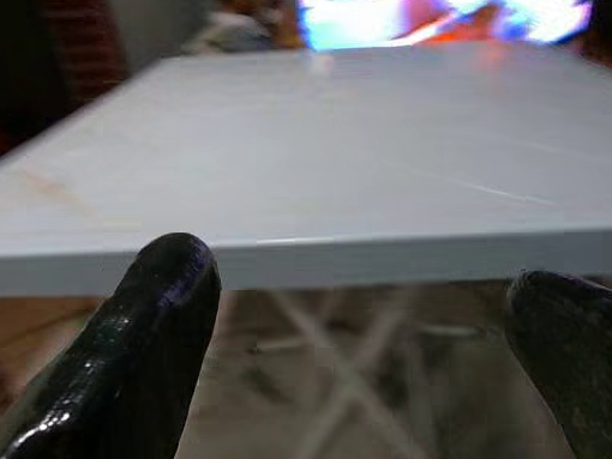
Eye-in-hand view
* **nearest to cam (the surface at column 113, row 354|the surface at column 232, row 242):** The surface at column 113, row 354.
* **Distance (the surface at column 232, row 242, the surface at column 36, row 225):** 174 millimeters.
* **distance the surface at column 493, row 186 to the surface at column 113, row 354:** 383 millimeters.
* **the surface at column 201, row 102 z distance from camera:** 840 millimeters.
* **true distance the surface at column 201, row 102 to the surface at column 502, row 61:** 558 millimeters.
